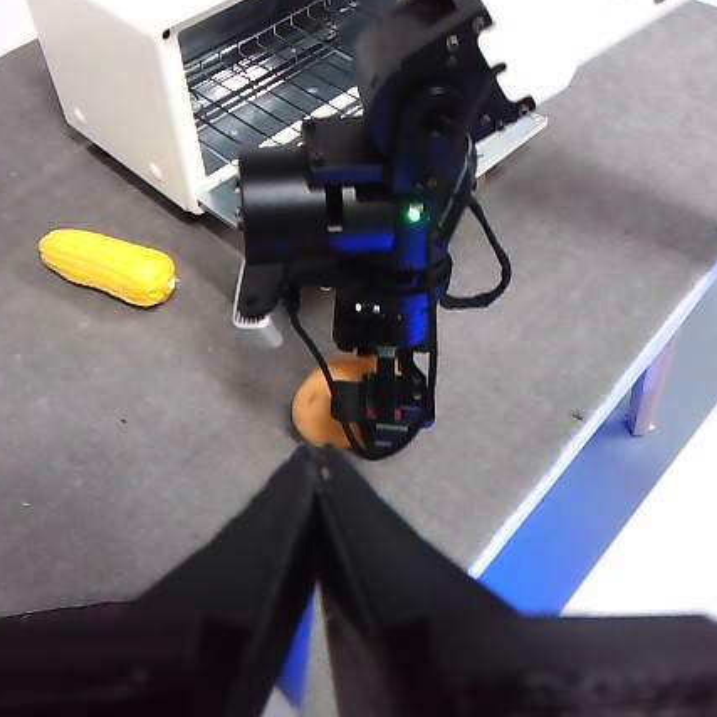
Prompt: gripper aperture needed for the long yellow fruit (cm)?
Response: Approx. 4.3 centimetres

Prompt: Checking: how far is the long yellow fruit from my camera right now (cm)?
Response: Approx. 60.3 centimetres

